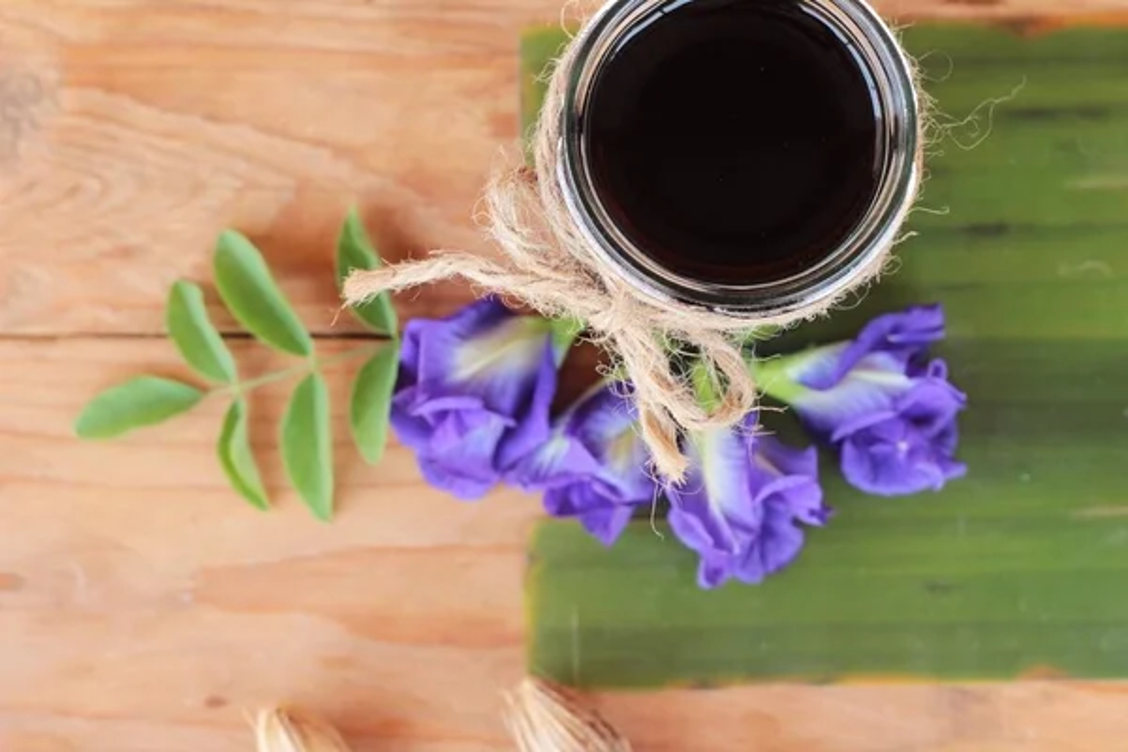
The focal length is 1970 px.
The 3D distance between the purple butterfly pea flower at (474, 393) and the small green leaflet at (309, 446) comes to 1.6in.
The z-distance from the camera to the purple butterfly pea flower at (474, 393) is 16.1in.
For pixel (239, 106) versus the twine knot, the deeper object is pixel (239, 106).
